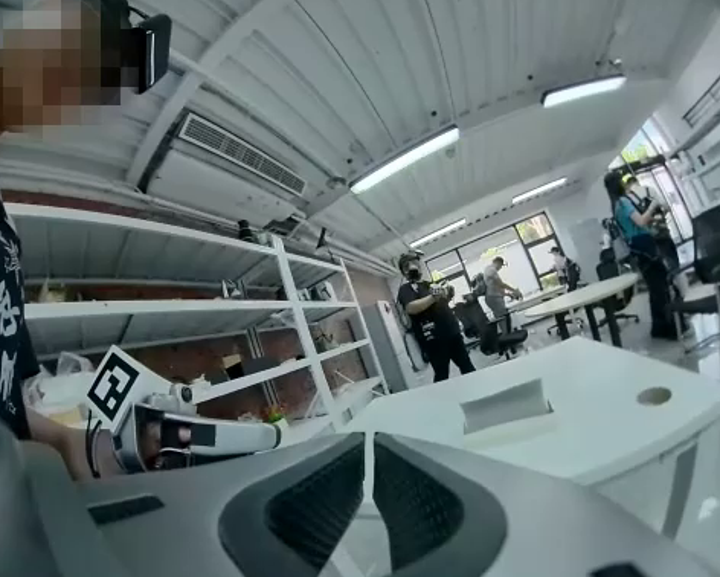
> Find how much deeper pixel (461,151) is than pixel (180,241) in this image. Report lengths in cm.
158
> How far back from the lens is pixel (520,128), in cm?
237
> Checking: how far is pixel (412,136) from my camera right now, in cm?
233
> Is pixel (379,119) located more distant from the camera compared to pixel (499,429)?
Yes.
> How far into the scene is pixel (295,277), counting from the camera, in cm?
230
